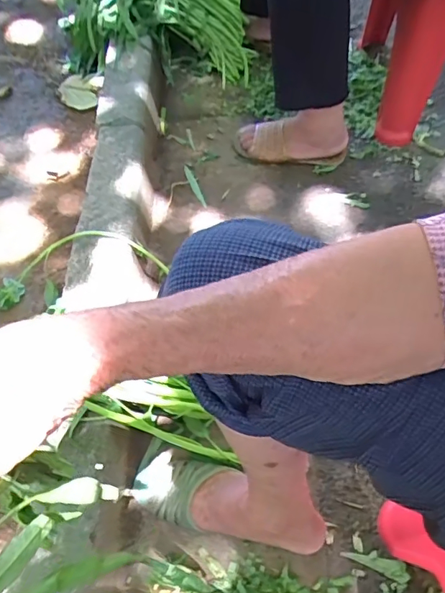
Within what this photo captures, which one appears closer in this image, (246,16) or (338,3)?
(338,3)

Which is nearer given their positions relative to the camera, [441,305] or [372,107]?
[441,305]

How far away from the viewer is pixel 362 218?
0.932 m

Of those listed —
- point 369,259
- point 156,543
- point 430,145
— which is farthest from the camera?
point 430,145

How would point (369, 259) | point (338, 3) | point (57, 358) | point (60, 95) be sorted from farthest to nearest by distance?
point (60, 95)
point (338, 3)
point (369, 259)
point (57, 358)

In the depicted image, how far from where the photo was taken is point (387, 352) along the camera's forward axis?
24.5cm

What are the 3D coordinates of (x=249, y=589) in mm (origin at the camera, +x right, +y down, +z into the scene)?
(33, 358, 594)

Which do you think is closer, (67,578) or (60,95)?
(67,578)

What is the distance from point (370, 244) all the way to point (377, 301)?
0.101ft

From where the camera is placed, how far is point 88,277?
2.436 ft

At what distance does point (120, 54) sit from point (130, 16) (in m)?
0.087

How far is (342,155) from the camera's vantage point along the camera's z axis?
3.365 ft

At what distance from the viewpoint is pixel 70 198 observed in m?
0.997

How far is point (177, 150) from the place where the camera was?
43.03 inches

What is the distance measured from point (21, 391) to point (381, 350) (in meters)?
0.167

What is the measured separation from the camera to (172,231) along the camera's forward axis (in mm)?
955

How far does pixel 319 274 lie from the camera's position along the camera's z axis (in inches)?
9.34

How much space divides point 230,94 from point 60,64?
415 mm

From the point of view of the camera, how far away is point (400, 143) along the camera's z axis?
3.464ft

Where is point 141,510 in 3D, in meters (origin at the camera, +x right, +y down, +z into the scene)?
(-0.111, 0.292, 0.669)

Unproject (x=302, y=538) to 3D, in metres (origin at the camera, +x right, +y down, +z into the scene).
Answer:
(0.095, 0.287, 0.578)

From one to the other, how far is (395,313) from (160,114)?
39.63 inches
